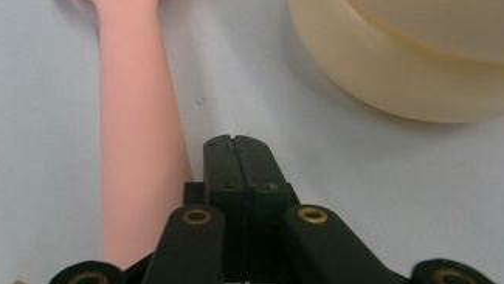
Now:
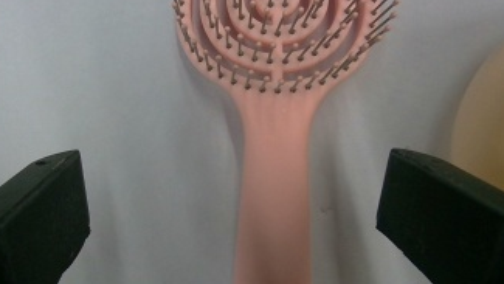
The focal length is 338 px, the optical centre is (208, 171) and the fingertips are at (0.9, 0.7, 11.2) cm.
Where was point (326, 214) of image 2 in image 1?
[201, 106]
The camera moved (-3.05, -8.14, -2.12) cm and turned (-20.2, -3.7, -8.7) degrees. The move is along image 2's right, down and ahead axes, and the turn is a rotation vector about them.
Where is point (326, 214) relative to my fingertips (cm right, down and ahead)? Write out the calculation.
In image 1: (201, 106)
Lens distortion: small
Without the rotation = (201, 106) rotated by (20.2, 3.7, 8.7) degrees = (245, -31)
Disparity in y = -31 − 214 = -245 px
Pixels from centre = -31 − 171 = -202 px
Depth = (focal length × move down − pixels from centre × move ahead) ÷ disparity = (338 × (-8.14) − (-202) × (-2.12)) ÷ (-245) = (-2751.32 − 428.24) ÷ (-245) = -3179.56 ÷ (-245) = 13.0 cm
Right of the camera = (x − centre x) × depth ÷ focal length = (326 − 208) × 13.0 ÷ 338 = 4.5 cm
Down from the camera = (y − centre y) × depth ÷ focal length = (214 − 171) × 13.0 ÷ 338 = 1.7 cm
From the fingertips = (right, down, depth) − fingertips = (4.5, 1.7, 13.0) − (0.9, 0.7, 11.2) = (3.6, 1.0, 1.8) cm
If I closed now, would that point be between the fingertips? maybe
